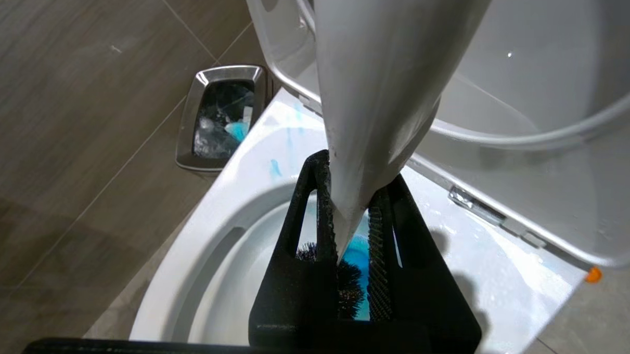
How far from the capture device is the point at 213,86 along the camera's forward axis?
68.8 centimetres

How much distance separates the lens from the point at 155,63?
633mm

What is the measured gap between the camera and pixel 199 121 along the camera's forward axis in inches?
26.54

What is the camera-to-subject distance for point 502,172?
26.8 centimetres

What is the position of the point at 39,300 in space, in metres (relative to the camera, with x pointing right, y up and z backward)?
(-0.611, -0.275, -0.729)

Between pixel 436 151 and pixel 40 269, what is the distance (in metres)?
0.813

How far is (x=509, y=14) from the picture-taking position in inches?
7.53

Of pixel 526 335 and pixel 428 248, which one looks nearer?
pixel 428 248

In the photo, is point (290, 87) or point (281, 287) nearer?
point (281, 287)

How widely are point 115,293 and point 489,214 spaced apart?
949 mm

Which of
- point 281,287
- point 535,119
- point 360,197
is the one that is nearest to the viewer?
point 281,287

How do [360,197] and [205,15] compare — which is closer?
[360,197]

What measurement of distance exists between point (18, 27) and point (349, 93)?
0.615m

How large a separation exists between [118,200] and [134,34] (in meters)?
0.362

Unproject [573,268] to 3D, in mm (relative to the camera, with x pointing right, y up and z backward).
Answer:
(245, -87, -311)

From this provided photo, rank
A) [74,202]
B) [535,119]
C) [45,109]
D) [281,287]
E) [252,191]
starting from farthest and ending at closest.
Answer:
[74,202]
[45,109]
[252,191]
[535,119]
[281,287]

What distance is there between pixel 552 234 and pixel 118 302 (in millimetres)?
1011

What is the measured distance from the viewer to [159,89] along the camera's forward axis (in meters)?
0.667

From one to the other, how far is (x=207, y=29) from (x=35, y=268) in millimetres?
605

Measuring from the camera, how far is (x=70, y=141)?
23.45 inches

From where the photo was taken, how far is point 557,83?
0.656 ft

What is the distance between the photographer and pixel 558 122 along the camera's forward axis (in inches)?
8.41

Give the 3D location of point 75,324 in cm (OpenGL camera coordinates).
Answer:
(-61.8, -38.2, -84.8)
